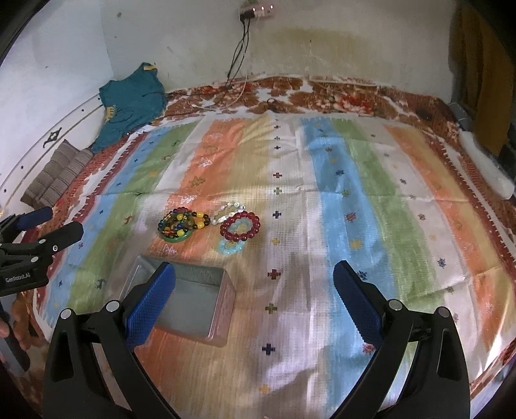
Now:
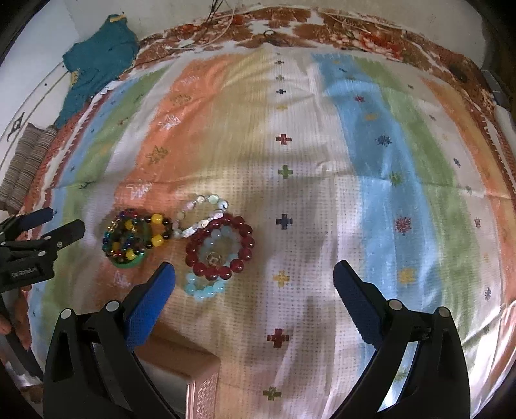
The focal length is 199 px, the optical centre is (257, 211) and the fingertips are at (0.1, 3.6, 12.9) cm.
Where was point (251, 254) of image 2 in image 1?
[258, 229]
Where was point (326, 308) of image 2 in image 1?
[302, 257]
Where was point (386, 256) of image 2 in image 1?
[339, 232]
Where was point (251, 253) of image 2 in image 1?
[258, 229]
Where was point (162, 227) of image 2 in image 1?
[203, 219]
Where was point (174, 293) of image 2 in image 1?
[208, 253]
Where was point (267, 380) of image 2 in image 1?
[267, 298]
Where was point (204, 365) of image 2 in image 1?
[227, 288]
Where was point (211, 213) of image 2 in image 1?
[235, 210]
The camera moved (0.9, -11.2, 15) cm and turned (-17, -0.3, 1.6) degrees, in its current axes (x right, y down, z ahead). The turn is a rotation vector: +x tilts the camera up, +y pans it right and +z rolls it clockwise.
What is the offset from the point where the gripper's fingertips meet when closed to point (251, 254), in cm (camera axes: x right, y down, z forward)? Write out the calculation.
In image 1: (258, 229)
Lens distortion: small
With the camera's turn undone = (258, 229) rotated by (17, 0.3, -1.6) degrees = (259, 169)
Parallax in y = 169 − 254 = -85 px
Pixels from centre = 169 − 211 = -42 px
Depth = (focal length × move down − pixels from centre × move ahead) ÷ parallax = (199 × (-11.2) − (-42) × 15) ÷ (-85) = (-2228.8 − (-630)) ÷ (-85) = -1598.8 ÷ (-85) = 18.8 cm
Right of the camera = (x − centre x) × depth ÷ focal length = (251 − 257) × 18.8 ÷ 199 = -0.6 cm
Down from the camera = (y − centre y) × depth ÷ focal length = (254 − 211) × 18.8 ÷ 199 = 4.1 cm
Offset = (right, down, depth) − fingertips = (-0.6, 4.1, 18.8) − (0.1, 3.6, 12.9) = (-0.7, 0.5, 5.9) cm
Between the fingers? no
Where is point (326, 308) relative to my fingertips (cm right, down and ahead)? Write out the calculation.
In image 1: (302, 257)
Lens distortion: too large to triangulate
Depth by eye ≈ 16.2 cm
Right of the camera ≈ 6.4 cm
Down from the camera ≈ 9.1 cm
Offset = (right, down, depth) − fingertips = (6.4, 9.1, 16.2) − (0.1, 3.6, 12.9) = (6.3, 5.5, 3.3) cm
Between the fingers? no
